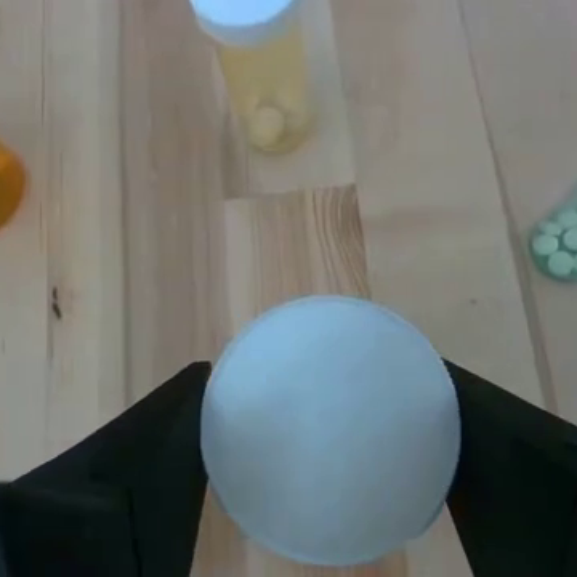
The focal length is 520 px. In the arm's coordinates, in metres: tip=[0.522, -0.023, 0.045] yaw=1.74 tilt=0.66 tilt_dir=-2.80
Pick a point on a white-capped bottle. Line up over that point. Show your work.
White-capped bottle: at (330, 431)
Where the gripper would land: (315, 384)
Error right in the image ≈ 0.003 m
Error up in the image ≈ -0.011 m
Image right, in the arm's axes = (cos(yaw), sin(yaw)) = (cos(1.74), sin(1.74)) = (-0.168, 0.986)
Image up, in the arm's axes = (-sin(yaw), cos(yaw)) = (-0.986, -0.168)
Move = error right × image right + error up × image up = 0.003 × (-0.168, 0.986) + (-0.011) × (-0.986, -0.168) = (0.010, 0.005) m
New position = tip + move = (0.522, -0.023) + (0.010, 0.005) = (0.532, -0.018) m
Distance to move = √(0.010² + 0.005²) = 0.011 m
Lined up to begin with (within 0.02 m)? 0.011 < 0.02, so yes
